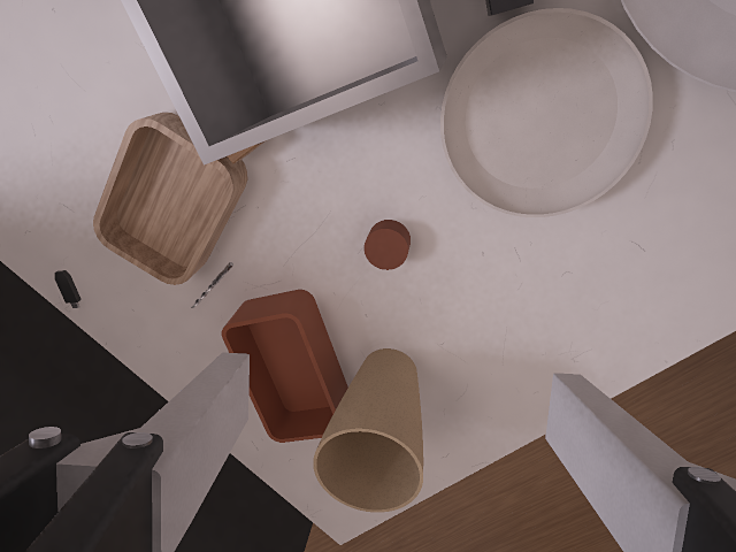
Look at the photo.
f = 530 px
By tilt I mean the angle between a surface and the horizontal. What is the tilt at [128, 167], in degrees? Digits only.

89

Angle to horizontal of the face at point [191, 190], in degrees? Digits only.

0

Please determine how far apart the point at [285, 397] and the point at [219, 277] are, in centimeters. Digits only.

14

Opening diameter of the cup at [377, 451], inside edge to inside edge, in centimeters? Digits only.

8

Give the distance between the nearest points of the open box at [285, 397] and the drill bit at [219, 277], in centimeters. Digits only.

3

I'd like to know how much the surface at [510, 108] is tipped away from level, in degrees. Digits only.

0

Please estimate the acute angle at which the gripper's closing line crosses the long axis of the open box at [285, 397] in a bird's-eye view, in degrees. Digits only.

70

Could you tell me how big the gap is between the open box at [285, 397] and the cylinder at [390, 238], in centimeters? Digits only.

7

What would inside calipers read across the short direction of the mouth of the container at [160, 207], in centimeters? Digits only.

8

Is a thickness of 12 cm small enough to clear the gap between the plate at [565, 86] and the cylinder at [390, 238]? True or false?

false

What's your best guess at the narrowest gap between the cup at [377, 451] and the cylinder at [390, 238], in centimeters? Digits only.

9

